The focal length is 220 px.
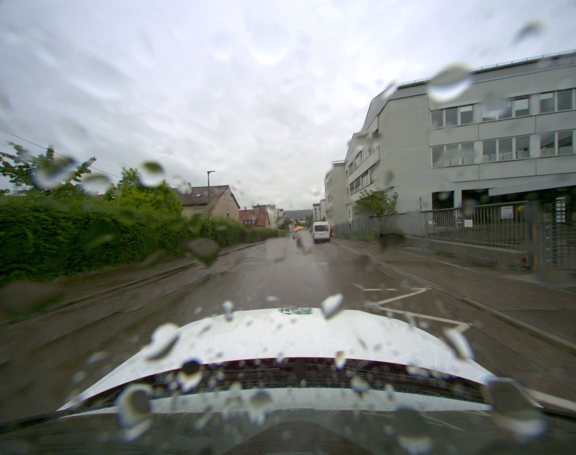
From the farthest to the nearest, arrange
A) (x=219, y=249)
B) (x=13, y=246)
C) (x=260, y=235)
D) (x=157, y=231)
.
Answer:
(x=260, y=235) > (x=219, y=249) > (x=157, y=231) > (x=13, y=246)

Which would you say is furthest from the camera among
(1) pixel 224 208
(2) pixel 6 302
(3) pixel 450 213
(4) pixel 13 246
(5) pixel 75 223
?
(1) pixel 224 208

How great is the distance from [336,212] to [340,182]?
6.19 metres

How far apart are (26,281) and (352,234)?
24.6 meters

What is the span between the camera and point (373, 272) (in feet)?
23.2

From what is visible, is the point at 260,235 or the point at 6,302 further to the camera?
the point at 260,235

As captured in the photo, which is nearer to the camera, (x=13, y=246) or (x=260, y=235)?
(x=13, y=246)

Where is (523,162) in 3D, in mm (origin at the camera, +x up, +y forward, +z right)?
(5058, 17458, 18788)

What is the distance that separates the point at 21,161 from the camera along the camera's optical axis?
340 inches

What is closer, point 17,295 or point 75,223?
point 17,295

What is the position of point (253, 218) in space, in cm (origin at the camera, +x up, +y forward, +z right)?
(241, 6769, -1202)

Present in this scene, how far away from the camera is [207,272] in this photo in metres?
8.43

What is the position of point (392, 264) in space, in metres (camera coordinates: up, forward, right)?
(-1.46, 8.30, 3.88)

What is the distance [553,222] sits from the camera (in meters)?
5.61

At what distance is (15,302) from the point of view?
5382 millimetres

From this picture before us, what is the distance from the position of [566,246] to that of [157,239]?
1483 cm

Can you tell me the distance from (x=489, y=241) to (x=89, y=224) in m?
14.2

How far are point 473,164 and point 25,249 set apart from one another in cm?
2642

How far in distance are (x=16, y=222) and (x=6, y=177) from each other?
5.40 m

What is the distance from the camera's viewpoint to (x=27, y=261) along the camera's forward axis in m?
5.77

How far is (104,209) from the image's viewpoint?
790cm

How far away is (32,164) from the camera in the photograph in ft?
29.4

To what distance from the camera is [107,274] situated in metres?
8.08
